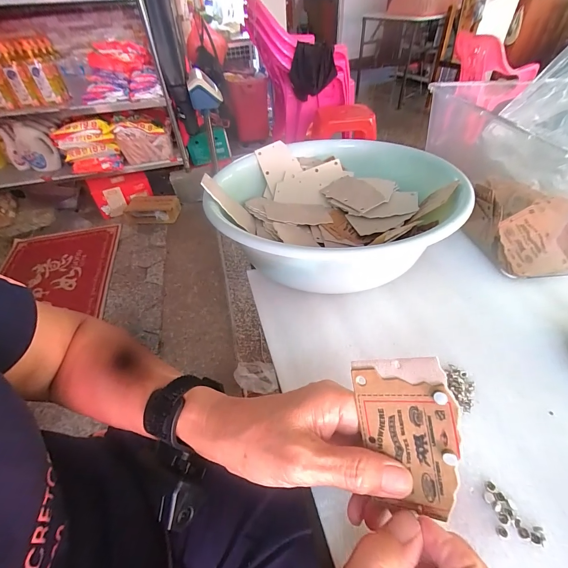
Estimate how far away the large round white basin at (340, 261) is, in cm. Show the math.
Edge pixels: (202, 205), (474, 205)
Real size ≈ 34.7 cm
Size in pixels = 474 − 202 = 272 px
Focal length ≈ 300 px
Depth = focal length × real size / size in pixels = 300 × 34.7 / 272 = 38.3 cm
